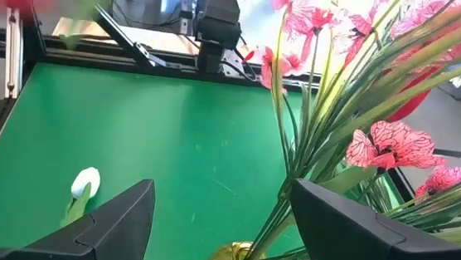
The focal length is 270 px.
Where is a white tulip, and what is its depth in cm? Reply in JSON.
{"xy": [88, 175], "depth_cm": 36.9}
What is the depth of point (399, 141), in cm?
10.8
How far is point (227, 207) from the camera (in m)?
0.42
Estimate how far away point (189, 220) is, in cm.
39.3
